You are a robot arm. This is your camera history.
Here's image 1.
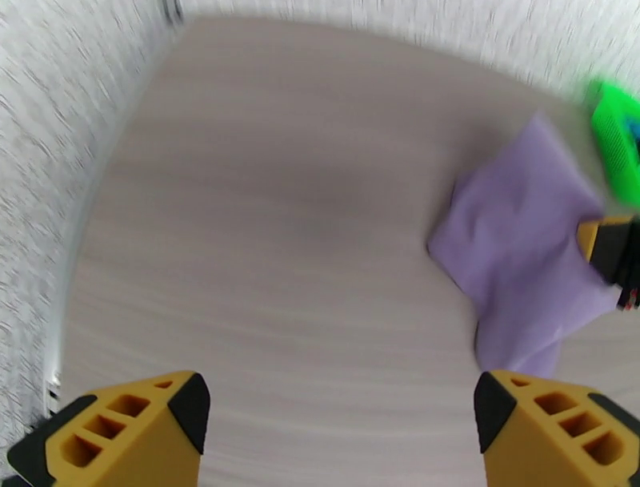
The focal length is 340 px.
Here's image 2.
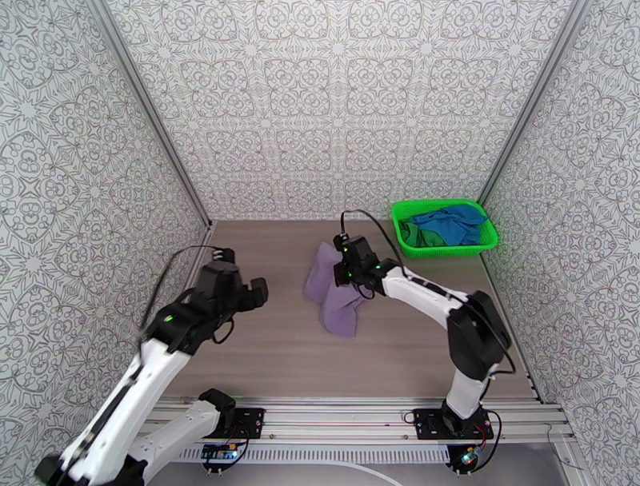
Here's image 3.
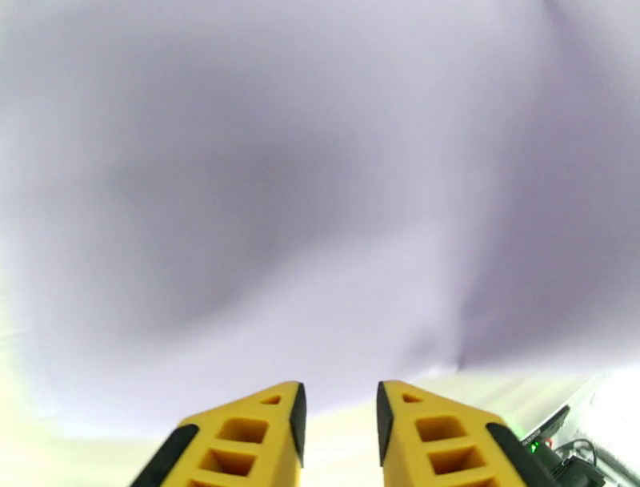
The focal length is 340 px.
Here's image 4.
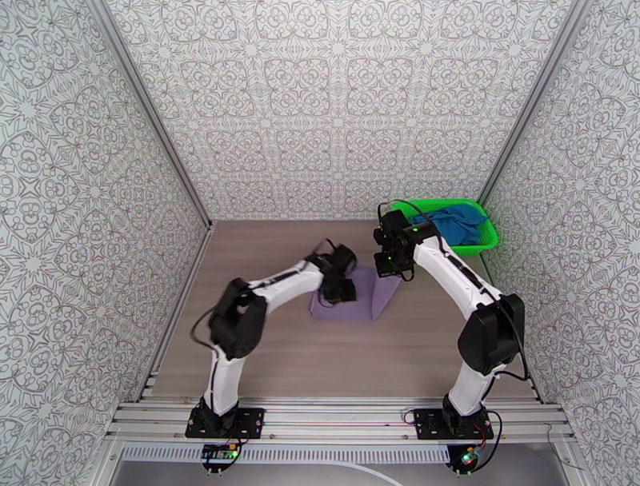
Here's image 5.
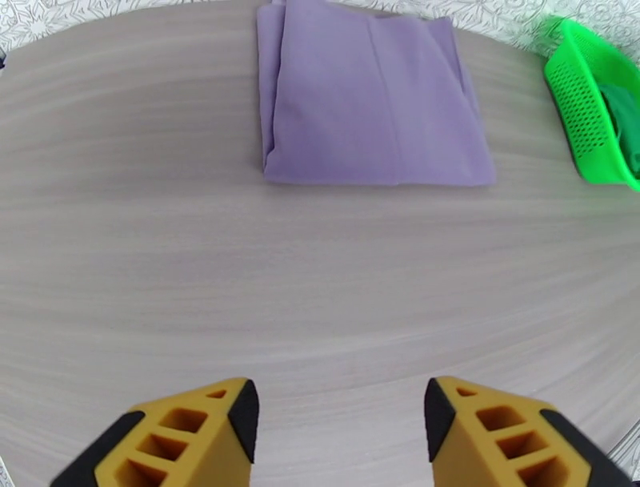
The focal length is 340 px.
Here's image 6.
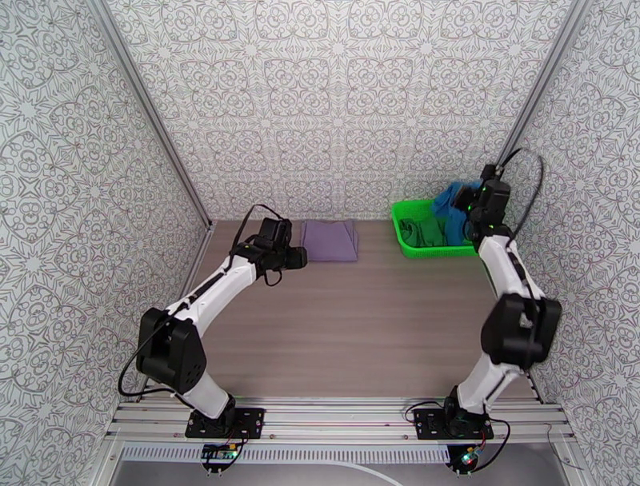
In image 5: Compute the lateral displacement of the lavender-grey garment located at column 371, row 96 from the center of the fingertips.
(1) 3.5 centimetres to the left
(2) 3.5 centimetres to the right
(2) 3.5 centimetres to the right
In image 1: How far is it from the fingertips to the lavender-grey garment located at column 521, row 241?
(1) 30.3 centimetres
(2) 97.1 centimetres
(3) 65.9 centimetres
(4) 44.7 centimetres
(1) 30.3 centimetres
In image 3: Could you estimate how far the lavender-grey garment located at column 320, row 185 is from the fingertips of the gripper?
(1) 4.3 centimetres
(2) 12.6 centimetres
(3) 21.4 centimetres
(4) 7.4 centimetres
(4) 7.4 centimetres
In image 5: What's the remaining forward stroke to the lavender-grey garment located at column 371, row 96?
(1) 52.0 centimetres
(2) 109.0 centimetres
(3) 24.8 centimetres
(3) 24.8 centimetres
